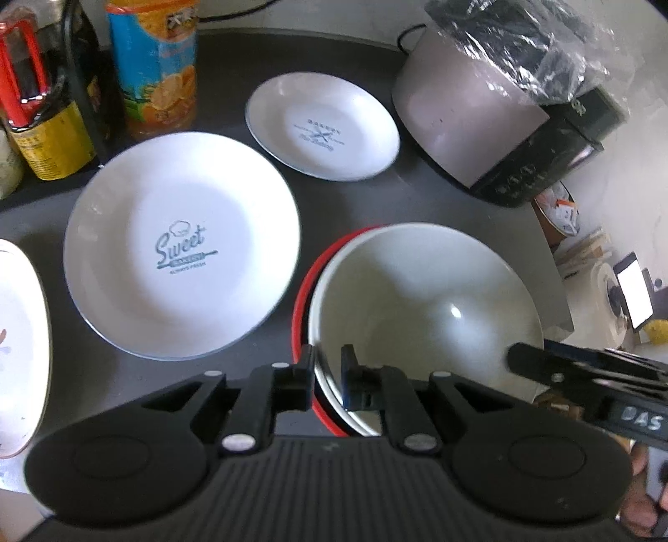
In terms of distance from the camera, does the spot at (183,282) exceed the spot at (490,159)?
No.

From the camera, how far is the spot at (151,383)?
21.1 centimeters.

How far does the camera sit from the spot at (165,429)?
6.1 centimeters.

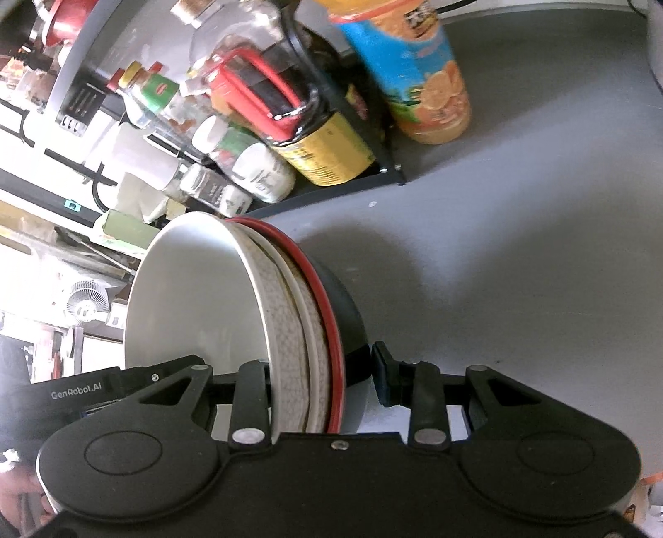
In terms of distance from the camera, does the spot at (417,503) exceed the spot at (375,122)?
No.

From the camera, how far is the spot at (366,206)?
32.2 centimeters.

How far does the camera sit from the spot at (417,165)?
30.3 centimeters.

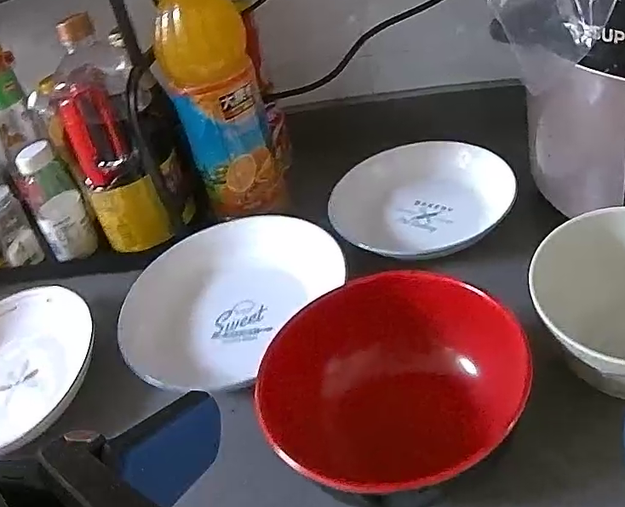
In terms of distance from the camera, does the spot at (606,349) exceed the spot at (85,82)?
No.

From the camera, how far is the spot at (18,185)?
67.7 centimeters.

How far does the camera sit from the spot at (219,397)?
49.8 centimeters.

